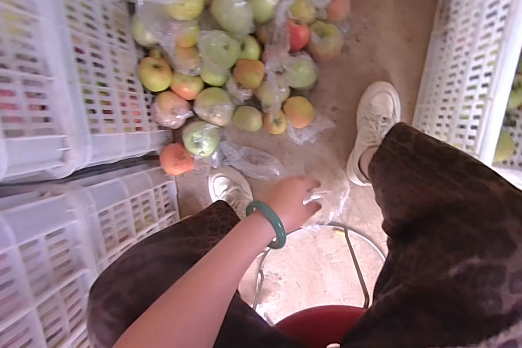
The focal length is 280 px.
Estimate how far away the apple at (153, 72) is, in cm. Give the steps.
Edges: (154, 56), (154, 93)
True span ≈ 7.8 cm
Span in pixels = 93 - 56 = 37 px
Depth = focal length × true span / span in pixels = 280 × 7.8 / 37 = 59.0 cm
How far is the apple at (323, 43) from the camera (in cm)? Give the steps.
Edges: (322, 20), (322, 62)
True span ≈ 9.3 cm
Span in pixels = 62 - 20 = 42 px
Depth = focal length × true span / span in pixels = 280 × 9.3 / 42 = 62.0 cm
